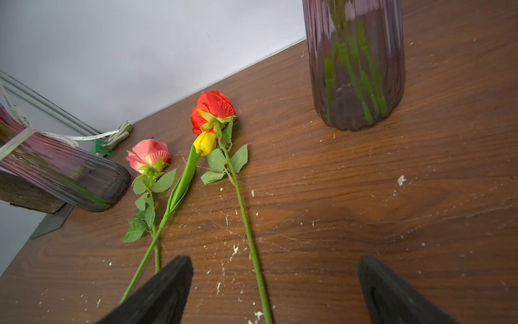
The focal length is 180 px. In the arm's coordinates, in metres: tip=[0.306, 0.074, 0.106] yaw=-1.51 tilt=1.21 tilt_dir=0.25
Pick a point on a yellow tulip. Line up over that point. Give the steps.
Yellow tulip: pixel (204, 144)
Where the gripper would land: (314, 290)
Gap right in the picture ~ -0.151 m
Gap up in the picture ~ 0.205 m
Picture right, in the arm's axes = (cos(yaw), sin(yaw)) = (cos(-1.51), sin(-1.51)) = (0.061, -0.998)
Picture up, in the arm's axes = (-sin(yaw), cos(yaw)) = (0.998, 0.061)
Move = gap right * picture right + gap up * picture up = -0.151 * (0.061, -0.998) + 0.205 * (0.998, 0.061) = (0.195, 0.163) m
Goal = tip + move = (0.306, 0.074) + (0.195, 0.163) = (0.501, 0.237) m
Distance to move = sqrt(0.195**2 + 0.163**2) = 0.254 m
Lined up before the move (within 0.02 m)? 0.254 >= 0.02, so no
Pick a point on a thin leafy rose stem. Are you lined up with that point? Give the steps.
Thin leafy rose stem: pixel (254, 258)
Where the gripper would land: (314, 290)
Gap right in the picture ~ -0.058 m
Gap up in the picture ~ 0.030 m
Picture right, in the arm's axes = (cos(yaw), sin(yaw)) = (cos(-1.51), sin(-1.51)) = (0.061, -0.998)
Picture up, in the arm's axes = (-sin(yaw), cos(yaw)) = (0.998, 0.061)
Move = gap right * picture right + gap up * picture up = -0.058 * (0.061, -0.998) + 0.030 * (0.998, 0.061) = (0.026, 0.060) m
Goal = tip + move = (0.306, 0.074) + (0.026, 0.060) = (0.332, 0.134) m
Distance to move = sqrt(0.026**2 + 0.060**2) = 0.065 m
Lined up (within 0.02 m)? 0.065 >= 0.02, so no
